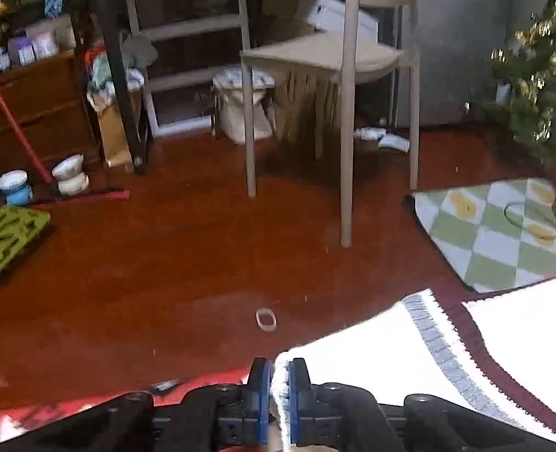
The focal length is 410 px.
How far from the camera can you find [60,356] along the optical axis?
0.81m

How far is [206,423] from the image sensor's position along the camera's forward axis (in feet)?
0.26

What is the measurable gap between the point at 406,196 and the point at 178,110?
1007mm

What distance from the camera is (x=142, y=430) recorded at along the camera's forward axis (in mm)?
79

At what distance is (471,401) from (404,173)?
1217 mm

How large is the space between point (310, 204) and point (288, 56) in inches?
17.47

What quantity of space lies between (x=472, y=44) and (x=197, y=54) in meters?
1.09

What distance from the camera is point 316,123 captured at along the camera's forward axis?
4.581 ft

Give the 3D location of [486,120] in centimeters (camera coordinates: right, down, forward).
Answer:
(84.9, -45.3, 148.6)

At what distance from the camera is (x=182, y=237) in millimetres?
1118

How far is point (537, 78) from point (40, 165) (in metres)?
1.79

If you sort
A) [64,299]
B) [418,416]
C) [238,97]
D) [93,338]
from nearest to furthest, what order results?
[418,416]
[93,338]
[64,299]
[238,97]

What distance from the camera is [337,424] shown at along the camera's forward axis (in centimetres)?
9.4

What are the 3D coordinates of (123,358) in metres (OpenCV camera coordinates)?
(-0.339, 0.281, 0.810)

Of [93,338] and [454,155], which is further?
[454,155]

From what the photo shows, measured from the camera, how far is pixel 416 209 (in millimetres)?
1118

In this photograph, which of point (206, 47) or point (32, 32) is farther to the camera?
point (206, 47)

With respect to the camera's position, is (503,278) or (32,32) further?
(32,32)

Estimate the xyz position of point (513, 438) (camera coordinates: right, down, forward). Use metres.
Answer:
(0.049, 0.042, 0.065)

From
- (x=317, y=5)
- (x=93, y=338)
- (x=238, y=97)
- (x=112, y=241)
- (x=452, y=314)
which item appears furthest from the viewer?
(x=238, y=97)

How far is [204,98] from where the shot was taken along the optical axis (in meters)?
1.62

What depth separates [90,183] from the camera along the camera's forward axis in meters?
1.40

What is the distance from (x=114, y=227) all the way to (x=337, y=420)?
3.944 feet
